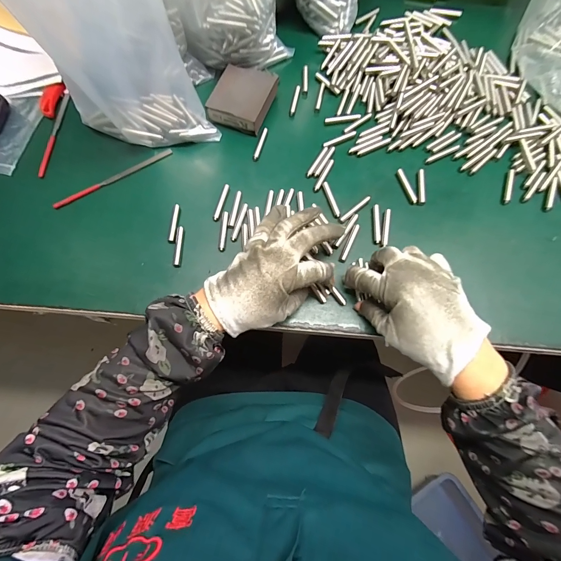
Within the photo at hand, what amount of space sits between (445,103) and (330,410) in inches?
17.36

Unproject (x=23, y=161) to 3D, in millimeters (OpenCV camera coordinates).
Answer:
(-343, -159, 397)

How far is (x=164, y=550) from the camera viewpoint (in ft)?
0.57

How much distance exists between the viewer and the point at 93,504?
0.22 meters

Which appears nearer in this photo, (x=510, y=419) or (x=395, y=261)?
(x=510, y=419)

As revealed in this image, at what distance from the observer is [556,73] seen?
40.7 cm

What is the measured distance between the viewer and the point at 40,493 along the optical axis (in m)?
0.20

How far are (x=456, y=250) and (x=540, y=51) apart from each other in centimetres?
36.1

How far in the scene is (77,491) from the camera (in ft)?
0.70

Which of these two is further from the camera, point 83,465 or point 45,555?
point 83,465

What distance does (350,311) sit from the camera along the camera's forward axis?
317mm

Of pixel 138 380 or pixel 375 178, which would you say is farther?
pixel 375 178

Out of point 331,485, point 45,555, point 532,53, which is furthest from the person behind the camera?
point 532,53

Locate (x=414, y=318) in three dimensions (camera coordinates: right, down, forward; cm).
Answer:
(11.2, 3.2, 24.9)

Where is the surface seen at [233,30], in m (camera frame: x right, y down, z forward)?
(-0.060, -0.320, 0.382)

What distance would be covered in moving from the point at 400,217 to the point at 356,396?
27.4cm

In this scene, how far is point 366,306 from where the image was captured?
30.1 cm

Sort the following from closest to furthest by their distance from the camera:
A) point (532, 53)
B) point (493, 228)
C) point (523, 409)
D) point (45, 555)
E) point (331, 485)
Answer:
point (45, 555) < point (523, 409) < point (331, 485) < point (493, 228) < point (532, 53)

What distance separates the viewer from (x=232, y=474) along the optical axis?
0.26 m

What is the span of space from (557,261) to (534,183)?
10.3 centimetres

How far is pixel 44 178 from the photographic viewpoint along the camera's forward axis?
385 millimetres

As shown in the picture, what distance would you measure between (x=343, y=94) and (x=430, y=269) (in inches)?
11.71

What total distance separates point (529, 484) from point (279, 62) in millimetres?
560
